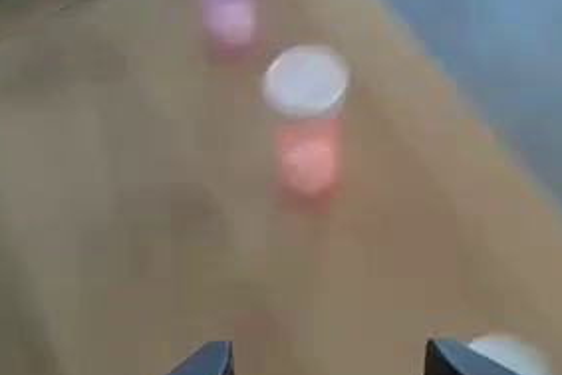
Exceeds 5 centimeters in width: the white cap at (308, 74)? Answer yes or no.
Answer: no
